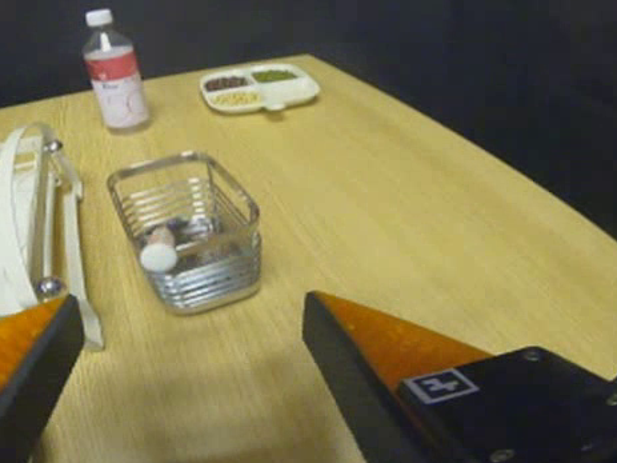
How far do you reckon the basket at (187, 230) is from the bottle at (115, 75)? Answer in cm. 25.2 cm.
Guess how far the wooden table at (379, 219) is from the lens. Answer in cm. 38.6 cm.
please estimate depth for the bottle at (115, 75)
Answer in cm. 42.8 cm.
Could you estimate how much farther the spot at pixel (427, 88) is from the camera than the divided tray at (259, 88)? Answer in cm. 35.2 cm.
